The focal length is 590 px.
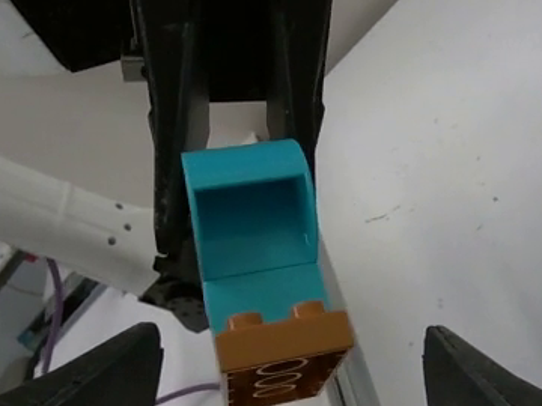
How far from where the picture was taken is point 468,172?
49.8 cm

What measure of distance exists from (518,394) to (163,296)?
45.0 cm

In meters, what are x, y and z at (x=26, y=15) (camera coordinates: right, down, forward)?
(-0.122, -0.093, 0.313)

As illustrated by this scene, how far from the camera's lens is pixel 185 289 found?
514 mm

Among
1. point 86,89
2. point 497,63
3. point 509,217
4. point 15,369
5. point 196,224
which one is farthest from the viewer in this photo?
point 15,369

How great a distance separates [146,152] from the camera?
0.81 m

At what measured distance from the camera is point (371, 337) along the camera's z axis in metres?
0.49

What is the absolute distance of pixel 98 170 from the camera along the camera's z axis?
81.6 centimetres

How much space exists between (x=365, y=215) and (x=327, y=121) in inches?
6.83

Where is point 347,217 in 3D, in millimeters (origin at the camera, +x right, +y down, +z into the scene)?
(77, 15, 597)

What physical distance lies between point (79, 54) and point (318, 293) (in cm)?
22.8

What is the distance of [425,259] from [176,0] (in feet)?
1.19

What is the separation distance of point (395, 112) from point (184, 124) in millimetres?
471

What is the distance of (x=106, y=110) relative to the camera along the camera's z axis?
764 millimetres

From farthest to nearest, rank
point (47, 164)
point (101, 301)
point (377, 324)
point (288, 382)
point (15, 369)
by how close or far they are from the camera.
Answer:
point (15, 369), point (101, 301), point (47, 164), point (377, 324), point (288, 382)

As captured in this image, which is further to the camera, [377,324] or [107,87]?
[107,87]

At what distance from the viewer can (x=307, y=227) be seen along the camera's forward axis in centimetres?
16.3

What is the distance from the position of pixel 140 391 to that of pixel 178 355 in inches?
23.92

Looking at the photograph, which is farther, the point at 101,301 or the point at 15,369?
the point at 15,369

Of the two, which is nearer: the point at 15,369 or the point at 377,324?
the point at 377,324

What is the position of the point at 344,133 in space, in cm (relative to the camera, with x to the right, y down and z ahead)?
(8.3, -7.8, 67.1)

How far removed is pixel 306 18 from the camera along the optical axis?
0.19 metres

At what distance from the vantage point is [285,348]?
107 millimetres
